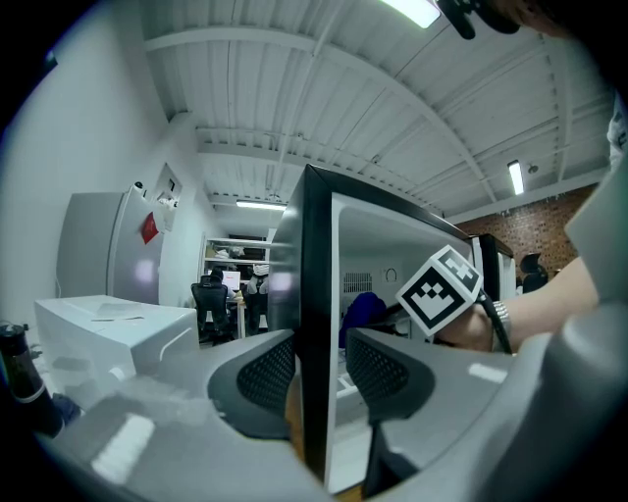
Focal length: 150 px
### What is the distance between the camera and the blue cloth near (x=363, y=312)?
0.23 m

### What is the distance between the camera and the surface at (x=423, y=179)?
2.25 m

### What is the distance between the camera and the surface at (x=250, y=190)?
2.91 m

